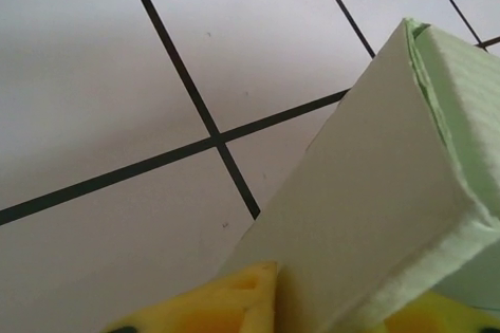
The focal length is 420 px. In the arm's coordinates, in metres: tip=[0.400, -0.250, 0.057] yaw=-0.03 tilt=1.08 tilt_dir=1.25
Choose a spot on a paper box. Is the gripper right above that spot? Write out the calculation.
Paper box: pixel (408, 193)
Going straight down, the gripper lands at: (306, 284)
Gap right in the image ≈ -0.004 m
Gap up in the image ≈ 0.006 m
Image right, in the arm's axes = (cos(yaw), sin(yaw)) = (cos(-0.03), sin(-0.03)) = (1.000, -0.030)
Image up, in the arm's axes = (-sin(yaw), cos(yaw)) = (0.030, 1.000)
Move = gap right × image right + gap up × image up = -0.004 × (1.000, -0.030) + 0.006 × (0.030, 1.000) = (-0.004, 0.006) m
Target = tip + move = (0.400, -0.250) + (-0.004, 0.006) = (0.396, -0.244) m
Distance to move = √((-0.004)² + 0.006²) = 0.007 m
Lined up (within 0.02 m)? 0.007 < 0.02, so yes
